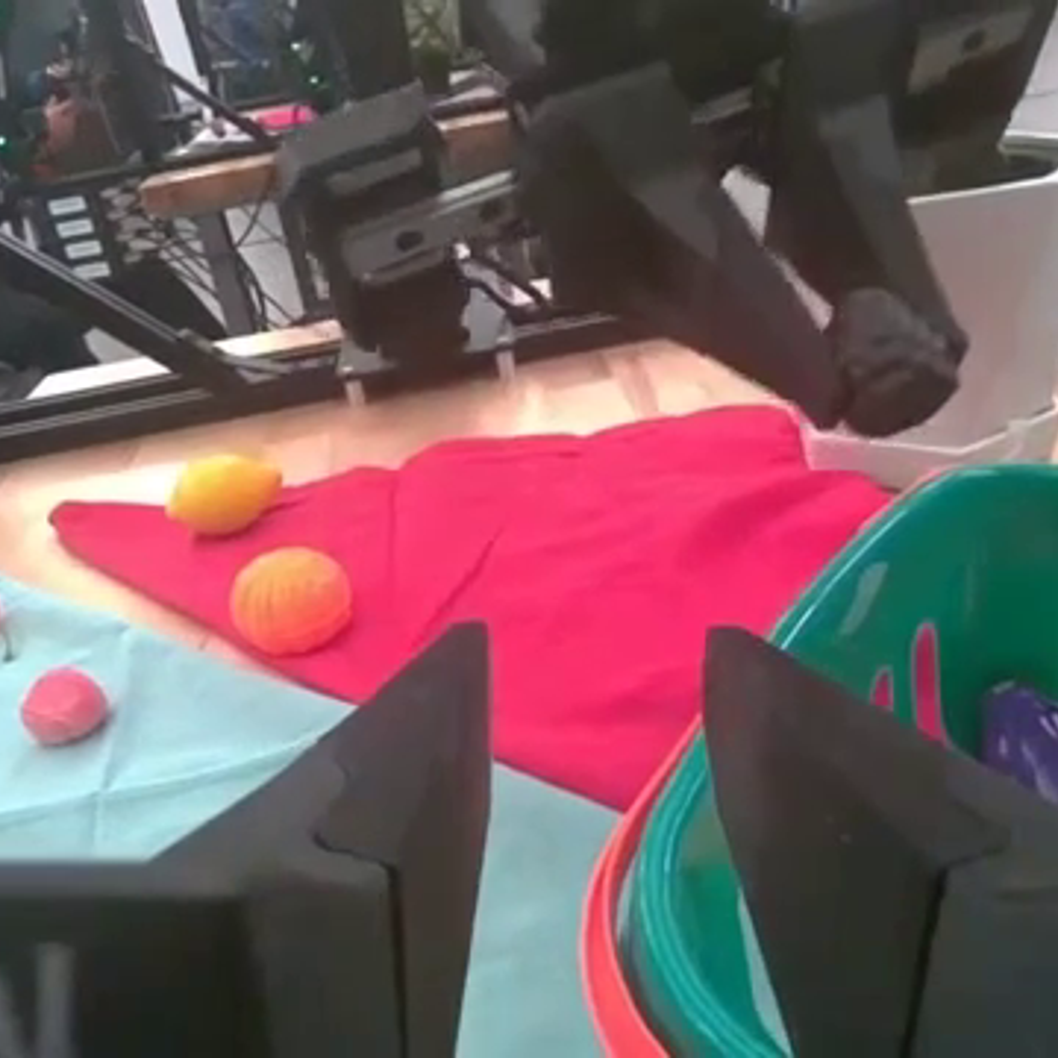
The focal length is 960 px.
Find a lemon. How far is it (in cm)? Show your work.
Location: (227, 486)
Endpoints: (171, 495), (274, 495)
Apparent size = 274 - 171 = 103 px
Actual size ≈ 5.4 cm
Depth = focal length * actual size / apparent size = 960 * 5.4 / 103 = 50.3 cm
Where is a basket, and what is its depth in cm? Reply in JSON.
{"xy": [971, 589], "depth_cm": 29.1}
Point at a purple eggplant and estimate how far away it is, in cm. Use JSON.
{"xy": [1030, 724], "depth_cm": 27.7}
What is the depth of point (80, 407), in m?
0.70
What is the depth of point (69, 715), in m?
0.38
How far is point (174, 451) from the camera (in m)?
0.65
